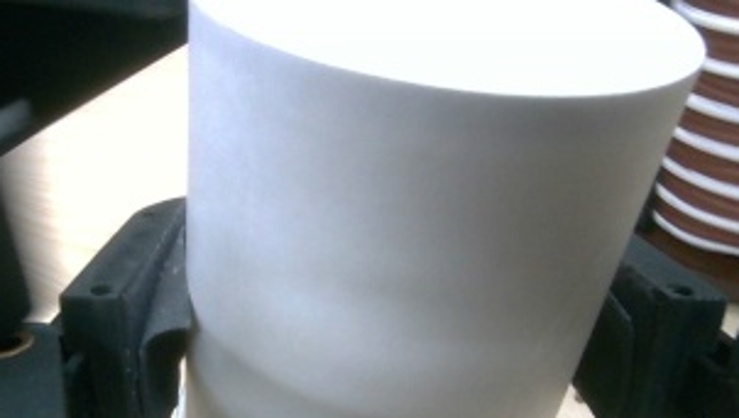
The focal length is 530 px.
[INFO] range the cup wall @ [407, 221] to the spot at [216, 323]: 1.2 in
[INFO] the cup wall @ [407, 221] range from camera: 1.9 in
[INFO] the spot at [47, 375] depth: 2.1 in
